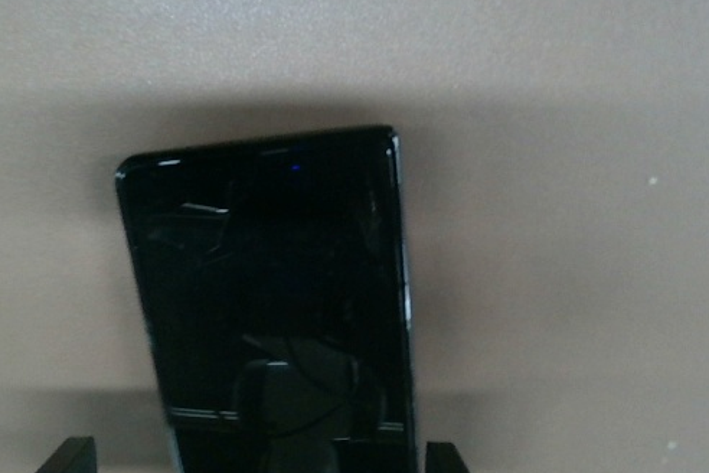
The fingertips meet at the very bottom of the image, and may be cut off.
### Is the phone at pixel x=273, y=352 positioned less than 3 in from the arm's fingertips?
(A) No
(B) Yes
(B)

